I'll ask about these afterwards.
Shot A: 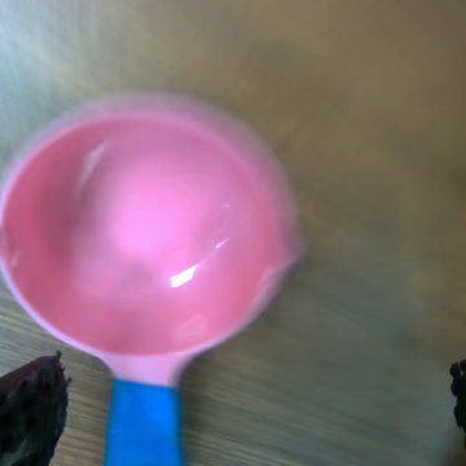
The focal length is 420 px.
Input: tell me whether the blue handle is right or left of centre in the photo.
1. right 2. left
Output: 2. left
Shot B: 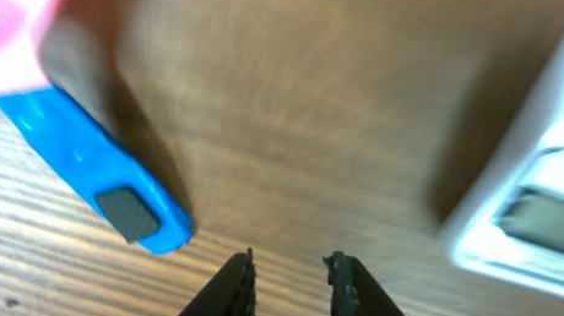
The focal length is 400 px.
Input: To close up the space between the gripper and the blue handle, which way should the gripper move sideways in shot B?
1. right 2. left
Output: 2. left
